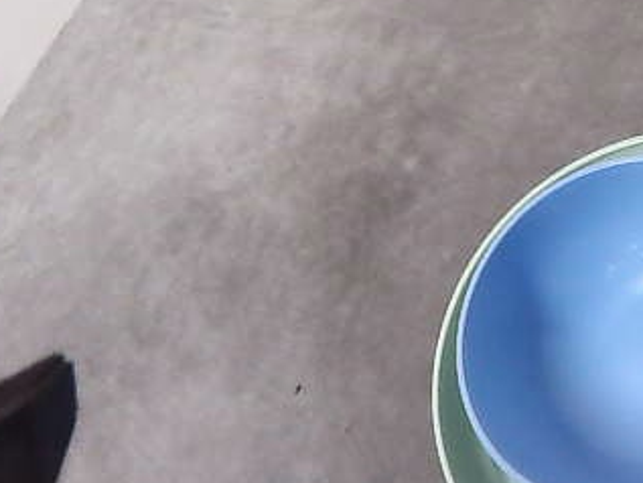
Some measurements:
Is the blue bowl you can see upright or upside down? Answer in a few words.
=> Upright, opening facing up.
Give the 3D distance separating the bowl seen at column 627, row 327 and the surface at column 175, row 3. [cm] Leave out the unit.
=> 50.1
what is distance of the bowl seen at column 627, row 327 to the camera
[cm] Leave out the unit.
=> 38.4
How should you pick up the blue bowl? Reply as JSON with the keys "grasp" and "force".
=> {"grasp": "pinch the rim", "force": "gentle"}
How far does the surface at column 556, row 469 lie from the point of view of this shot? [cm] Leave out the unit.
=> 33.9
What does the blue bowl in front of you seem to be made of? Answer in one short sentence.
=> It seems to be made of a smooth, glossy material such as plastic or ceramic.
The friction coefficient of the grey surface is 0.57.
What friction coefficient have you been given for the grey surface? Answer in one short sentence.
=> The grey surface has a friction coefficient of 0.57.
